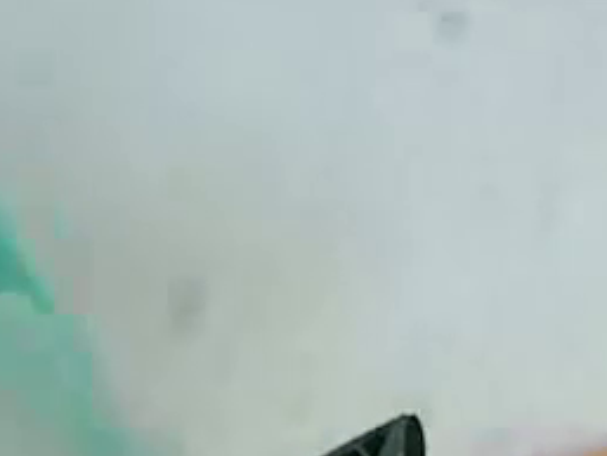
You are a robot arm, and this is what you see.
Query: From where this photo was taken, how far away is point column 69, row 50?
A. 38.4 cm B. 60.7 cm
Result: A
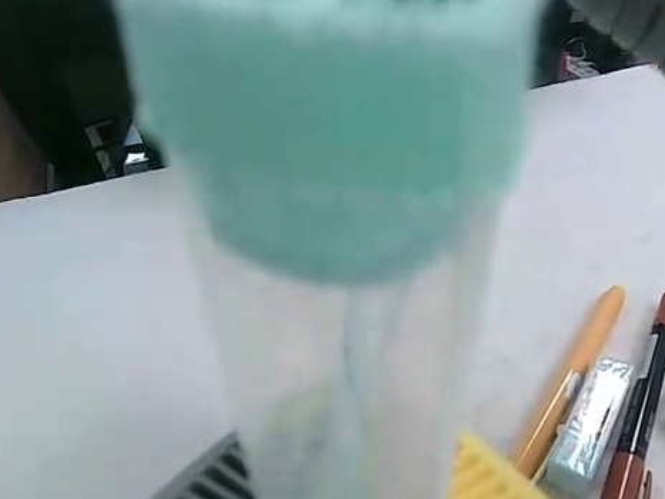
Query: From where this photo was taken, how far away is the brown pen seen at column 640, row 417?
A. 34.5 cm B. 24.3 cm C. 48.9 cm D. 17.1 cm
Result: B
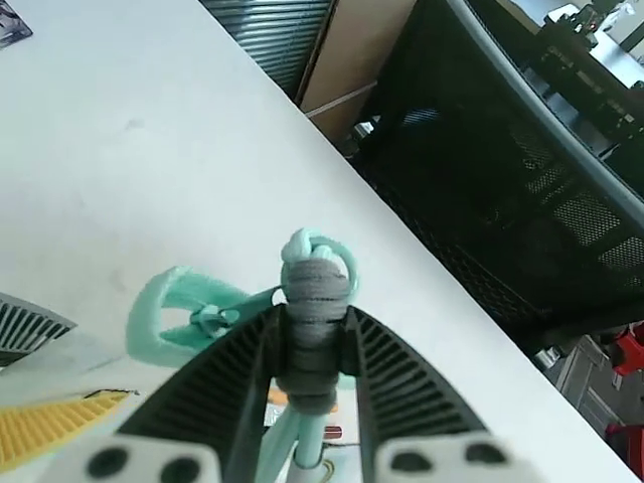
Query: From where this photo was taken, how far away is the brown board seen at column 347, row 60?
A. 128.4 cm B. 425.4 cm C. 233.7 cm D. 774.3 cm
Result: A
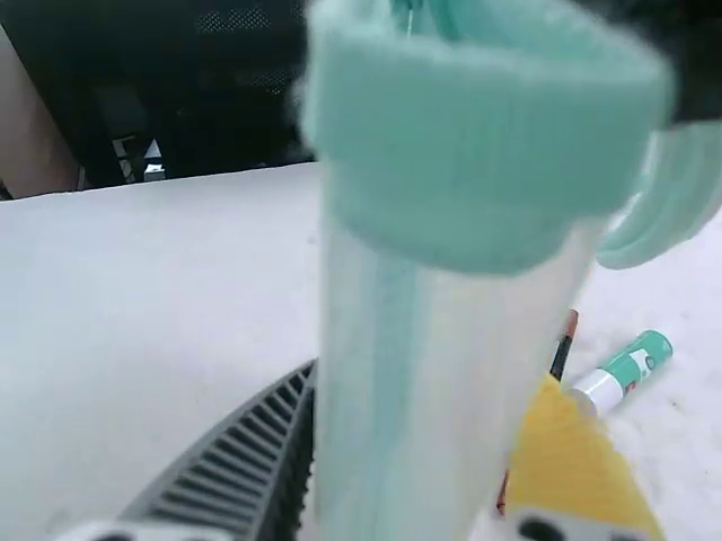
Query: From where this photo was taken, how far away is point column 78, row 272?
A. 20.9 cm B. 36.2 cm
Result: B
